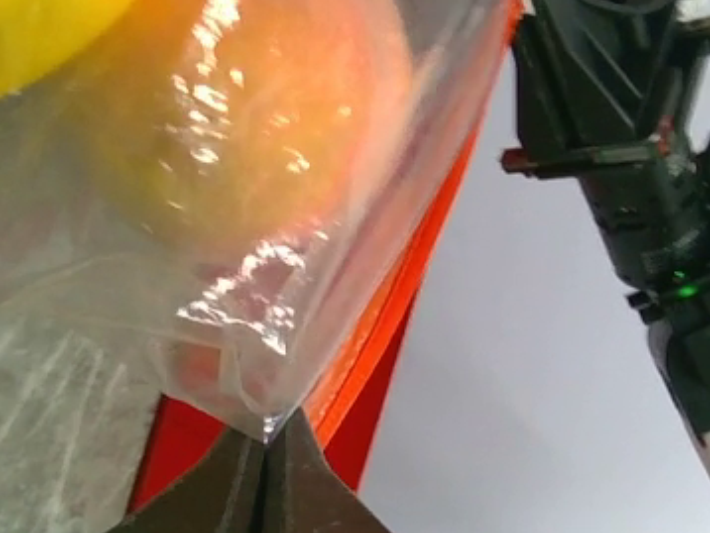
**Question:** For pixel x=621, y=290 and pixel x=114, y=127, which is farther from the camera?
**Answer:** pixel x=621, y=290

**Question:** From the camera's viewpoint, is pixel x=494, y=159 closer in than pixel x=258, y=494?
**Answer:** no

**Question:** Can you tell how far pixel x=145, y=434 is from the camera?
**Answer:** 35.8 cm

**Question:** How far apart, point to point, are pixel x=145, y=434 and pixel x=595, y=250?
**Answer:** 60.8 cm

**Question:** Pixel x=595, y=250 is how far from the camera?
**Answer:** 84.3 cm

